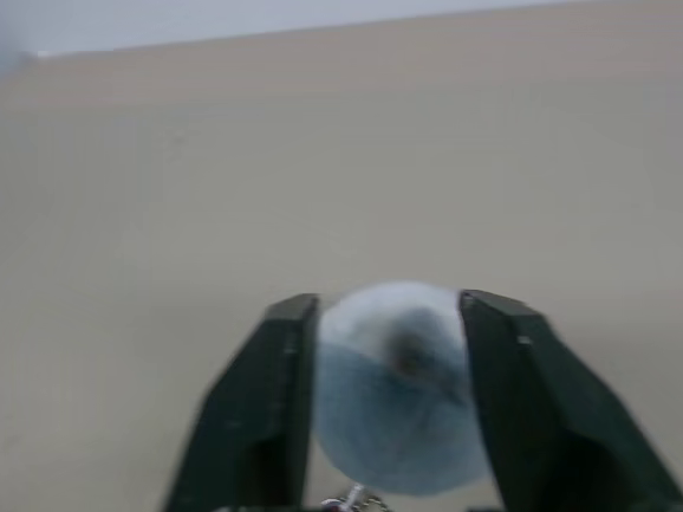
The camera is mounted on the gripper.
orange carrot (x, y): No orange carrot in view
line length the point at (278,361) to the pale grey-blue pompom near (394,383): 4 cm
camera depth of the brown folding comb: Not visible
